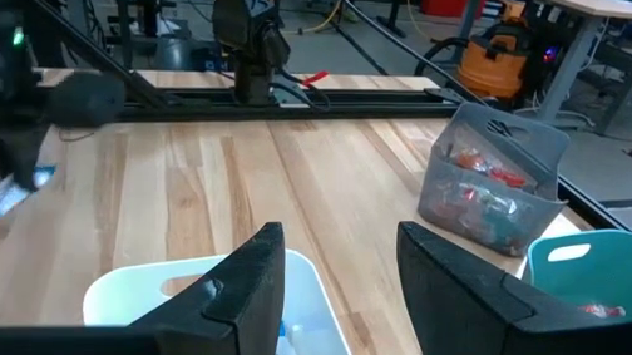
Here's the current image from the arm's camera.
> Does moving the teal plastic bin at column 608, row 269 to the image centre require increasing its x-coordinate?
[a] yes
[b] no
[b]
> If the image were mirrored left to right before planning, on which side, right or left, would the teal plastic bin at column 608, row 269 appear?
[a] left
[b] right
[a]
